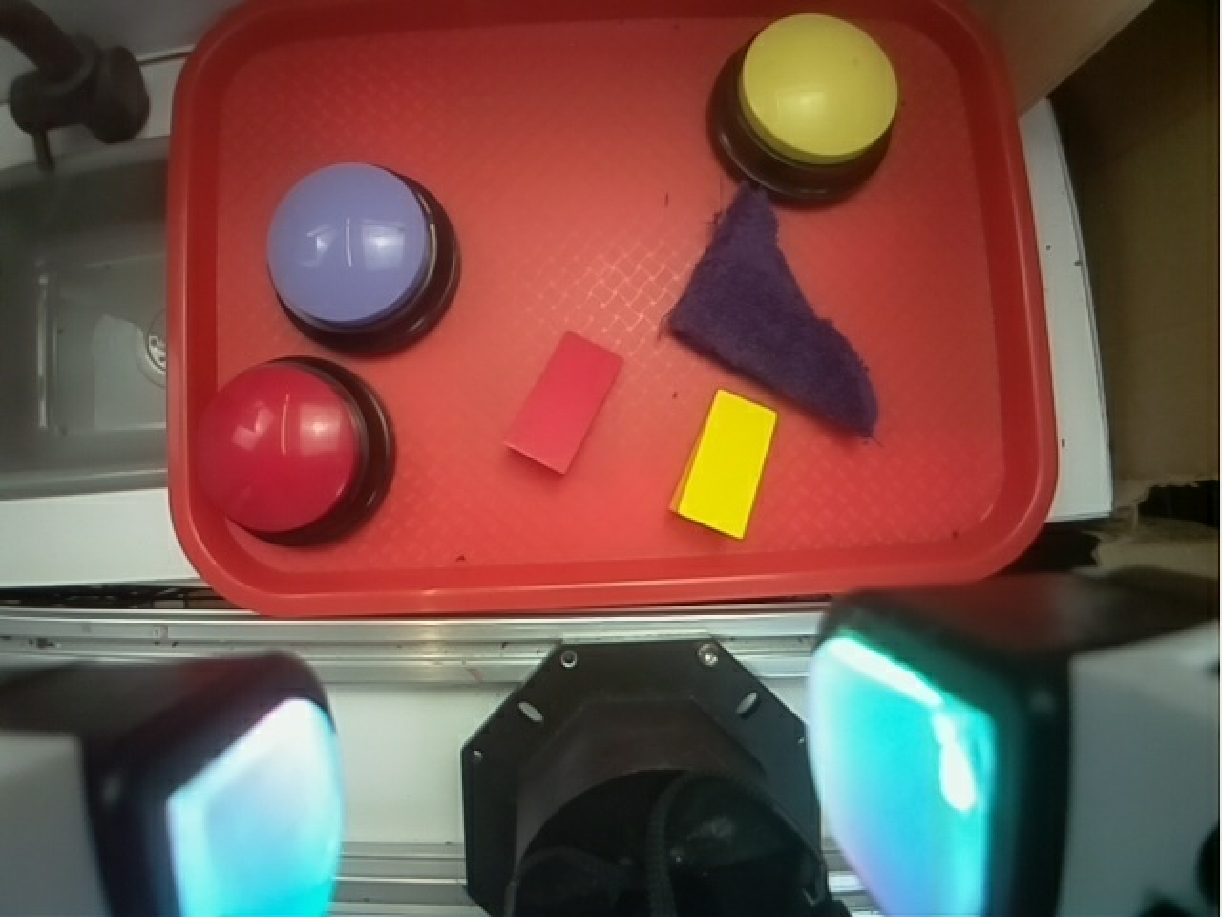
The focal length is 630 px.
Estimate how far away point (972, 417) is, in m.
0.299
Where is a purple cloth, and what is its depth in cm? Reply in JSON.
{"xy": [774, 321], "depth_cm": 27.9}
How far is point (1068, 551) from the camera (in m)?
0.301
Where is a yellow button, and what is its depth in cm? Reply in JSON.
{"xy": [820, 90], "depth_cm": 26.1}
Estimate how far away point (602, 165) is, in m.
0.299
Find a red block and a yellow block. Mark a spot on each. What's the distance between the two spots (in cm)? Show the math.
Red block: at (568, 400), depth ≈ 27.9 cm
Yellow block: at (726, 461), depth ≈ 28.1 cm
Offset across the image ≈ 7.5 cm
Depth offset = 28.1 − 27.9 = 0.2 cm
Distance = √(offset across the image² + depth offset²) = √(7.5² + 0.2²) = 7.5 cm
